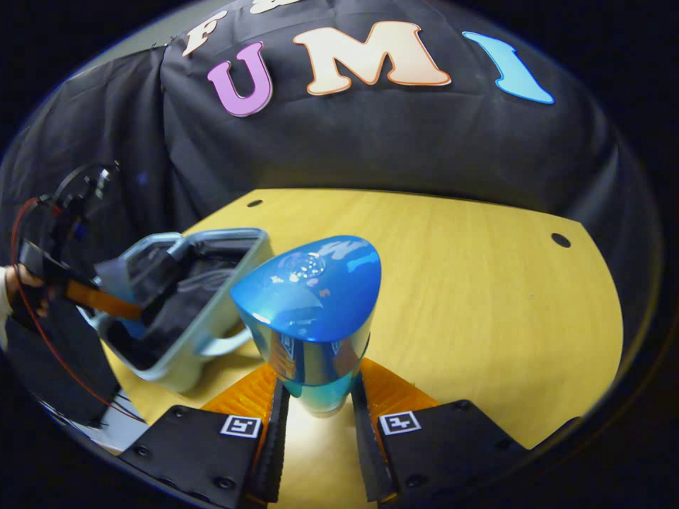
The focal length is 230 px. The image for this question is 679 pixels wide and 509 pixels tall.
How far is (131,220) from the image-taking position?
2.179ft

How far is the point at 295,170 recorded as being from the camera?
26.86 inches

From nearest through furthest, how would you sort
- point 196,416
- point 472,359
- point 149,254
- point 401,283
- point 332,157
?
1. point 196,416
2. point 472,359
3. point 401,283
4. point 149,254
5. point 332,157

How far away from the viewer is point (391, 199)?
23.17 inches

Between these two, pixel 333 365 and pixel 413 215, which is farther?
pixel 413 215

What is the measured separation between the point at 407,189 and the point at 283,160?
0.399m

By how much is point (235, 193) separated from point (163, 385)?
871 mm

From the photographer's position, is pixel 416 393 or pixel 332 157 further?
pixel 332 157

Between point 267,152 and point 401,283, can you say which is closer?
point 401,283

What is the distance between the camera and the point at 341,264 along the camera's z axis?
0.076 meters

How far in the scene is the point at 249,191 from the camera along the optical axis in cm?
82.0

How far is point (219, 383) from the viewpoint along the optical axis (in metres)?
0.215

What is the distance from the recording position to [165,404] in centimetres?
17.1

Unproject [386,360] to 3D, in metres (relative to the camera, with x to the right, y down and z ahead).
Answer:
(0.056, 0.136, 0.228)

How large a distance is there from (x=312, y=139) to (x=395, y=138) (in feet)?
0.782

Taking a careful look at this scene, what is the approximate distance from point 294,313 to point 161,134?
1.187 meters

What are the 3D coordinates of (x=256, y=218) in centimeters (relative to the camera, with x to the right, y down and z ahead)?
(-23.3, -11.7, 60.7)

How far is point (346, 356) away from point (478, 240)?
1.409 feet

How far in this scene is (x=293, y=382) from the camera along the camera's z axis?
0.076 meters

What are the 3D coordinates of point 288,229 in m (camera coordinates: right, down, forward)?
(-0.120, -0.068, 0.525)

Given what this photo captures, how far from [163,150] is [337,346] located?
1.181 metres

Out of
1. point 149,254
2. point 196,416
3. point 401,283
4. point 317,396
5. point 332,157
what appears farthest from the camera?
point 332,157

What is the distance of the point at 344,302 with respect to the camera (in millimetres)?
66
